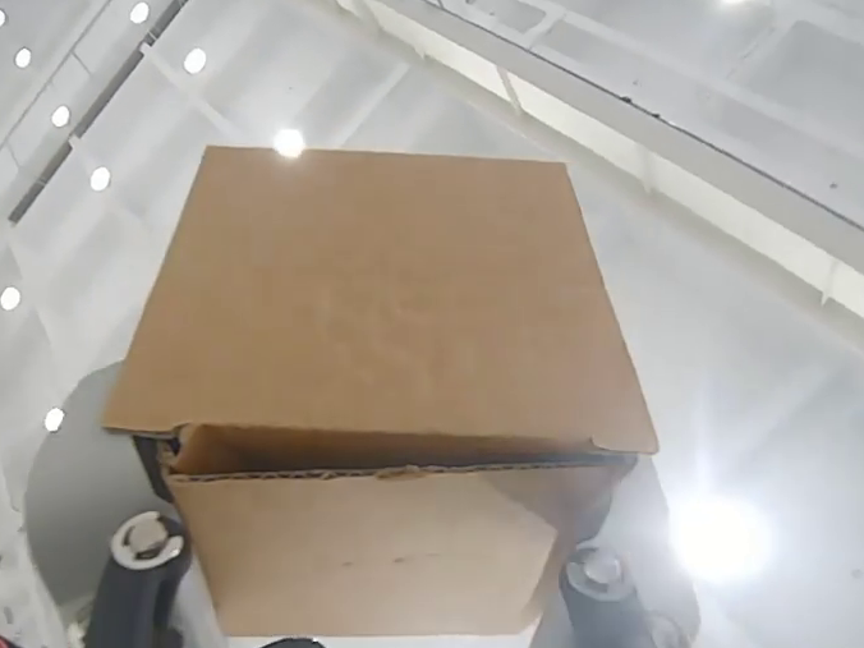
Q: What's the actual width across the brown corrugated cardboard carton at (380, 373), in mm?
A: Maybe 82mm.
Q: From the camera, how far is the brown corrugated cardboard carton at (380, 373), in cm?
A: Depth: 9.7cm.
